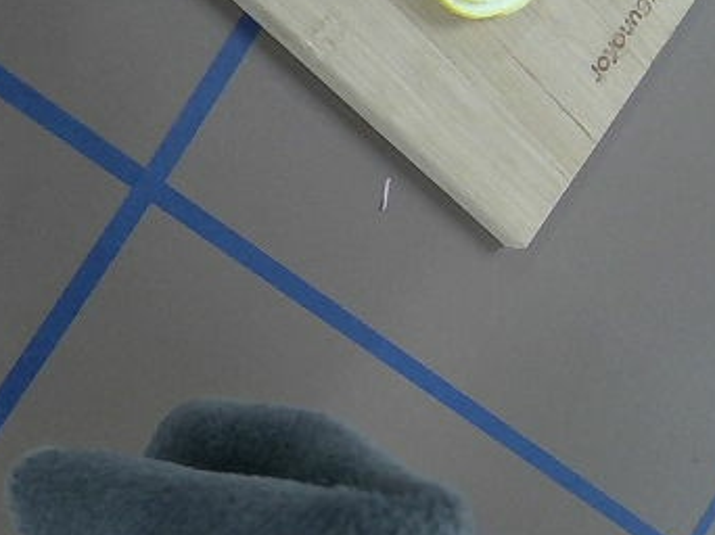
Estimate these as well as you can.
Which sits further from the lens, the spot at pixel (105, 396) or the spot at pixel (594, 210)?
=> the spot at pixel (594, 210)
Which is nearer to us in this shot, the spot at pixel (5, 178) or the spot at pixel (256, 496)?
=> the spot at pixel (256, 496)
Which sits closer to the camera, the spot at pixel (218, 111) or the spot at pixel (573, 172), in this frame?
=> the spot at pixel (218, 111)
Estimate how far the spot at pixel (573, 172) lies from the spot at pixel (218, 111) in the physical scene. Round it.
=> 18 centimetres
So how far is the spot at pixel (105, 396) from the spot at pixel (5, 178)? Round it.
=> 10 centimetres
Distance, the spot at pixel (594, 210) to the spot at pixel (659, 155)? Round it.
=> 5 centimetres
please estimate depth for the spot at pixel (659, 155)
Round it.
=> 52 centimetres
